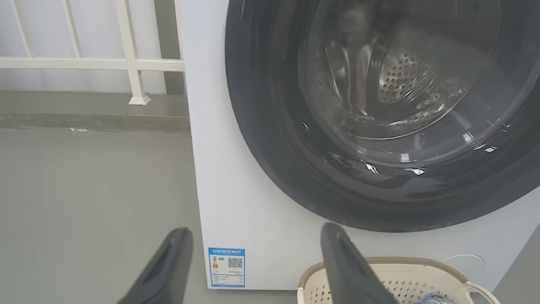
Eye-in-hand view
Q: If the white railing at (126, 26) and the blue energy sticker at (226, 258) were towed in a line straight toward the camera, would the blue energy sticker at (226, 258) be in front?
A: yes
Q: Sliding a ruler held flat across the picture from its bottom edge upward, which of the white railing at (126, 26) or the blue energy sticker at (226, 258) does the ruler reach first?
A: the blue energy sticker
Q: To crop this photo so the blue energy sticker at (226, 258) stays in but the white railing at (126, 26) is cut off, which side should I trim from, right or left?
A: left
